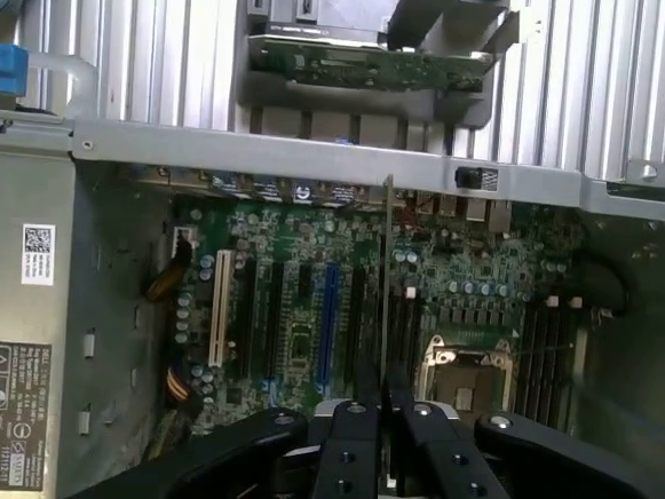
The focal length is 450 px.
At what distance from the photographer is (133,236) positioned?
10.56 inches

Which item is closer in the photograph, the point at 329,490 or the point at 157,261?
the point at 329,490

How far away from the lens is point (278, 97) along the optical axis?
357 mm

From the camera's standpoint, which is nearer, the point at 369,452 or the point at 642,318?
the point at 369,452

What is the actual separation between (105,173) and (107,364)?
10.3 centimetres

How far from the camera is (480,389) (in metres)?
0.367

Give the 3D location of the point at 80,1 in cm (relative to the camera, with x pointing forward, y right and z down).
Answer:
(34.3, -19.2, -18.9)

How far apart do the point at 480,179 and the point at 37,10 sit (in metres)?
0.353

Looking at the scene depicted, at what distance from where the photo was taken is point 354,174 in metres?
0.198

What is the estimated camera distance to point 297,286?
1.148 feet

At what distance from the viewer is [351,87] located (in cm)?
34.5

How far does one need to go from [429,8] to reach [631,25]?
213mm

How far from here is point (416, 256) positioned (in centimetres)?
34.8

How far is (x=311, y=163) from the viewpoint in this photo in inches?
7.72

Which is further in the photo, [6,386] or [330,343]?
[330,343]

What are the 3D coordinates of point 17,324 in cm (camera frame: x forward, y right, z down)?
(19.3, -13.5, 3.2)

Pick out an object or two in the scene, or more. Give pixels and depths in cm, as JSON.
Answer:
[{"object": "motherboard", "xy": [318, 302], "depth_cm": 35.3}]

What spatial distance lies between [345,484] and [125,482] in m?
0.039
